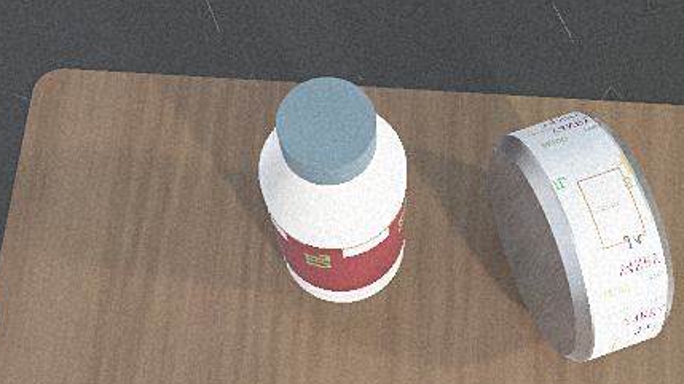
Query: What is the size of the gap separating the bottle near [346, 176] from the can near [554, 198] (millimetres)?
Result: 34
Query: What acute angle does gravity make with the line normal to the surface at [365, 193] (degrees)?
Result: 63
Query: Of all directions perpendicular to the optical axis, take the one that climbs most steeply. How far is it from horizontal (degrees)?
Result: 22
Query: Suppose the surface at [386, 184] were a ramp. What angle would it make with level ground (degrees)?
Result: 63
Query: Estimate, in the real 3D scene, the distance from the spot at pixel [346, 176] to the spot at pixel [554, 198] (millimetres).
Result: 67
